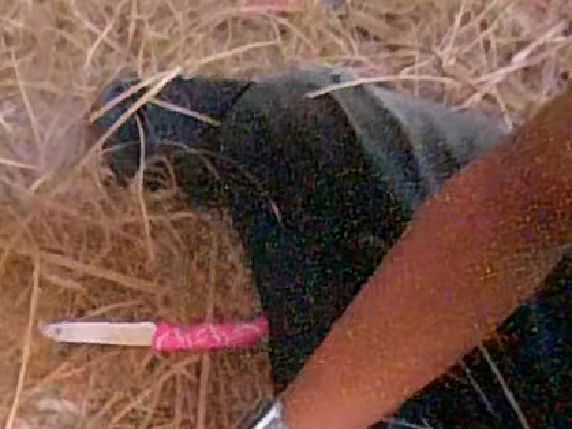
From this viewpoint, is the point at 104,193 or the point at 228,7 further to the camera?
the point at 228,7

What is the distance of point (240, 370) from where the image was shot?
25.83 inches

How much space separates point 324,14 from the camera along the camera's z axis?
0.824 m

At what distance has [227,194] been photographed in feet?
2.301

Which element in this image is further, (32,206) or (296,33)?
(296,33)

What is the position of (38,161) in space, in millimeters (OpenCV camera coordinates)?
(-241, -51, 767)

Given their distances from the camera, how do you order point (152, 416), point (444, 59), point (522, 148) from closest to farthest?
point (522, 148), point (152, 416), point (444, 59)

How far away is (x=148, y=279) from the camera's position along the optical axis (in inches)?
27.51

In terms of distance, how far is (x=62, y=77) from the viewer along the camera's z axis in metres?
0.786

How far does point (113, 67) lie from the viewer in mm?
780

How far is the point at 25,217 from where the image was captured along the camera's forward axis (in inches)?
27.57

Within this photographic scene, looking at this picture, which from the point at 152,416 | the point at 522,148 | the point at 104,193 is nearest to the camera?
the point at 522,148

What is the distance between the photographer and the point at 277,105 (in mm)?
672

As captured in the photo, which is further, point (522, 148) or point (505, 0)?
point (505, 0)

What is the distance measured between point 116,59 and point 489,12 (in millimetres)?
381

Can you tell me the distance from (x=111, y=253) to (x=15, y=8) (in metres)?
0.297

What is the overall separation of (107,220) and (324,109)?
21.7 cm

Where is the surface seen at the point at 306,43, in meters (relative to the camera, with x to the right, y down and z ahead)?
(0.020, -0.170, 0.802)

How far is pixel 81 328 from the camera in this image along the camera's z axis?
2.181ft

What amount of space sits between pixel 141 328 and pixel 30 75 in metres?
0.298

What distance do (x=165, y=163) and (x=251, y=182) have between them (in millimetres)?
79

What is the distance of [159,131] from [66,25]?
20.4 centimetres

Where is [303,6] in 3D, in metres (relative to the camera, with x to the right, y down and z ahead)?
(0.018, -0.214, 0.829)
